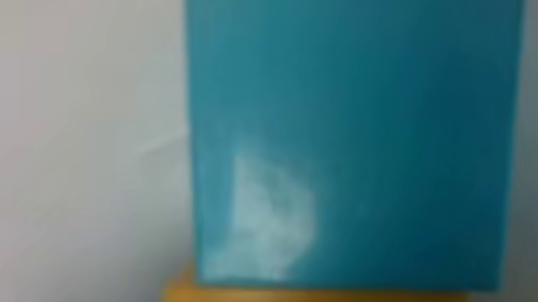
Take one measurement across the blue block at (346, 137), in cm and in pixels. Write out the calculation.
True size ≈ 4.2 cm
Edges: (192, 137), (511, 137)
Apparent size = 511 - 192 = 319 px
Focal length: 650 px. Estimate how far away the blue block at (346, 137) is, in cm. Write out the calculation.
Distance = focal length * true size / apparent size = 650 * 4.2 / 319 = 8.6 cm
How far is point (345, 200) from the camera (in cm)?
8.7
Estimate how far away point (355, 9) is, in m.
0.08
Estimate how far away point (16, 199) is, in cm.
12.9
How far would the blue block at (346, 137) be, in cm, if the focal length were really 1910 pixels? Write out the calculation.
Distance = focal length * true size / apparent size = 1910 * 4.2 / 319 = 25.1 cm
